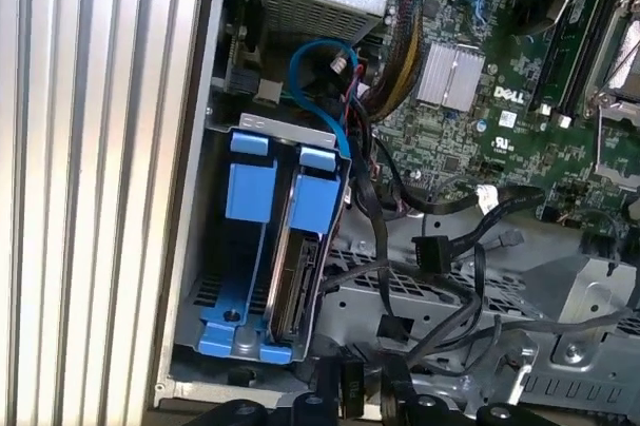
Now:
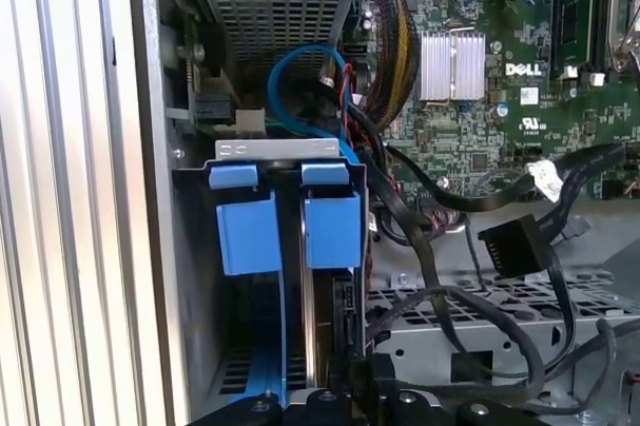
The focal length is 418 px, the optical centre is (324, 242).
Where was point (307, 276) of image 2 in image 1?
[284, 230]
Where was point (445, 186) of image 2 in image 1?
[417, 177]
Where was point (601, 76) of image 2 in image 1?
[568, 120]
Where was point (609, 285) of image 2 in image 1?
[522, 290]
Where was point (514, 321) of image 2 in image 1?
[437, 301]
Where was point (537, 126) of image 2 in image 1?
[506, 146]
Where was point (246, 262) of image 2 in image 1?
[243, 211]
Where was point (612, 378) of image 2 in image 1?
[492, 357]
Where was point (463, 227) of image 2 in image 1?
[422, 215]
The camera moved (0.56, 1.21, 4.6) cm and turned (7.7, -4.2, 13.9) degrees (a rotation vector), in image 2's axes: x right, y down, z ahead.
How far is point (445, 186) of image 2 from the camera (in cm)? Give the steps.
Match in image 1: (417, 177)
Lens distortion: small
Corrected for the turn = (417, 177) rotated by (-7.7, 4.2, -13.9) degrees = (436, 208)
Disparity in y = 208 - 186 = 22 px
Pixels from centre = 208 - 242 = -34 px
Depth = (focal length * move down - pixels from centre * move ahead) / disparity = (418 * 1.21 - (-34) * 4.6) / 22 = (505.78 - (-156.4)) / 22 = 662.18 / 22 = 30.1 cm
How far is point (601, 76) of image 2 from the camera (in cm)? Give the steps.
Match in image 1: (568, 120)
Lens distortion: small
Corrected for the turn = (568, 120) rotated by (-7.7, 4.2, -13.9) degrees = (569, 116)
Disparity in y = 116 - 76 = 40 px
Pixels from centre = 116 - 242 = -126 px
Depth = (focal length * move down - pixels from centre * move ahead) / disparity = (418 * 1.21 - (-126) * 4.6) / 40 = (505.78 - (-579.6)) / 40 = 1085.38 / 40 = 27.1 cm
